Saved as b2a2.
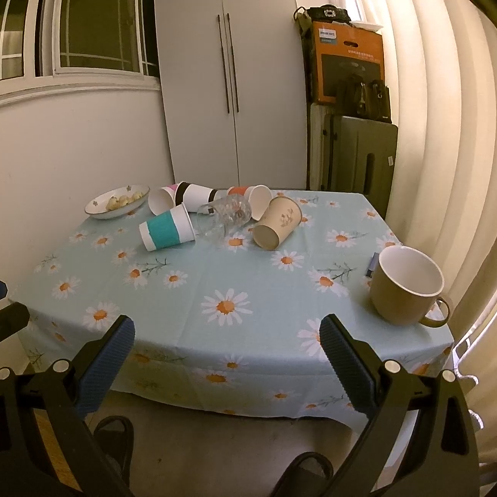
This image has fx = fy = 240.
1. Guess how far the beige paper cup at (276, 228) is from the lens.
37.2 centimetres
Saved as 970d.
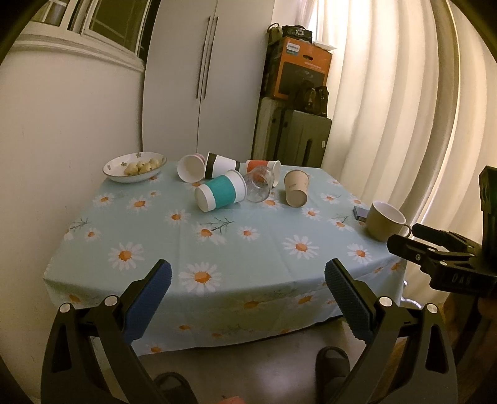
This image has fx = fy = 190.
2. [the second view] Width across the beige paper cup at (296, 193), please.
5.6 centimetres
